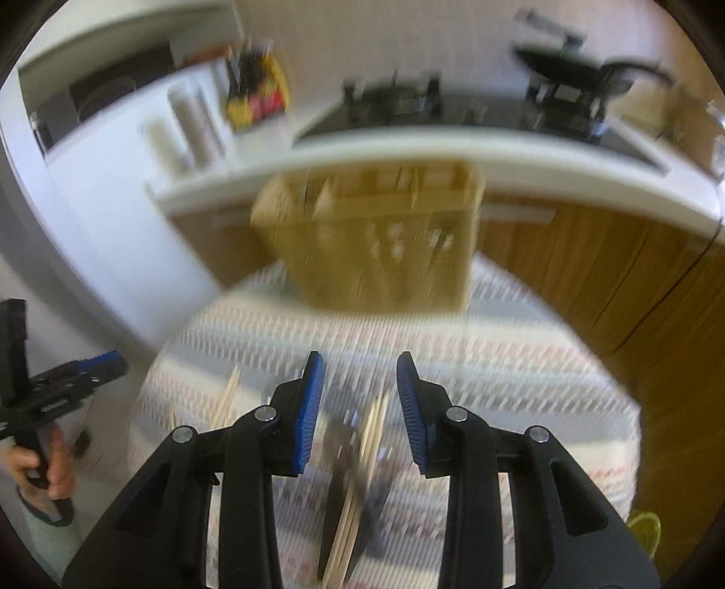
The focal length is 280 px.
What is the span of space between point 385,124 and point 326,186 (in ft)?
0.837

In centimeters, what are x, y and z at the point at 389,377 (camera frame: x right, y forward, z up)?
(2.7, 25.8, -7.9)

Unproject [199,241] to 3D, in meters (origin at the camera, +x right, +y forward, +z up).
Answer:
(-0.389, 0.581, 0.128)

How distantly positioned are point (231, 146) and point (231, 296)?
1.371 ft

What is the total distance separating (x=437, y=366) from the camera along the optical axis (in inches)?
9.99

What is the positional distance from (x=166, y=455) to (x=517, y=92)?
3.174ft

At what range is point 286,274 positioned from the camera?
37.9 cm

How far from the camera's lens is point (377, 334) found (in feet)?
0.953

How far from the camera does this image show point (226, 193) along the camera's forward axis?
43.3 cm

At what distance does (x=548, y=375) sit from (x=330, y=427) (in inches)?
8.47

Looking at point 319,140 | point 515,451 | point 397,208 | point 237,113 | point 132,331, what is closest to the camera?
point 515,451

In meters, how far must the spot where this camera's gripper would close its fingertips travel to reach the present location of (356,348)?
0.158

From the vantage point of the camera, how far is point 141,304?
478 millimetres

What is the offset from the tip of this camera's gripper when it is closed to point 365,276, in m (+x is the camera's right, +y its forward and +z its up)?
(0.003, 0.119, 0.053)

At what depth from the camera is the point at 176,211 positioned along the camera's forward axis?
499 mm

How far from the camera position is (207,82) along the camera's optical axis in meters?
0.525

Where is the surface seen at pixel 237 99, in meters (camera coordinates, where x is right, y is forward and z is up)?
(-0.343, 0.574, 0.539)

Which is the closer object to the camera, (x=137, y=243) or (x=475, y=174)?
(x=475, y=174)

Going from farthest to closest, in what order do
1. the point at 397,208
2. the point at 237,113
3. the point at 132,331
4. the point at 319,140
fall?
the point at 237,113 → the point at 132,331 → the point at 319,140 → the point at 397,208

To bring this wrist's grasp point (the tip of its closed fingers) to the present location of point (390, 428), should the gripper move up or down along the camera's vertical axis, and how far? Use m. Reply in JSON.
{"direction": "down", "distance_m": 0.082}

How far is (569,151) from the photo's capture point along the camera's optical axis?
0.286m

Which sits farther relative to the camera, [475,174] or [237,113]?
[237,113]

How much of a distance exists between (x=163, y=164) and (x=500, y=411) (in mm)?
772

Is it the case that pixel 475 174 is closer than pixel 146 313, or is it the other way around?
pixel 475 174

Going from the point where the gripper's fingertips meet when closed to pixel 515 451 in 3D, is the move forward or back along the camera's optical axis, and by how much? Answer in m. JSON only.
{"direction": "back", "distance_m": 0.066}

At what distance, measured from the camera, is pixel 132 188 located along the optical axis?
417 mm

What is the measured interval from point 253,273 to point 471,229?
556 millimetres
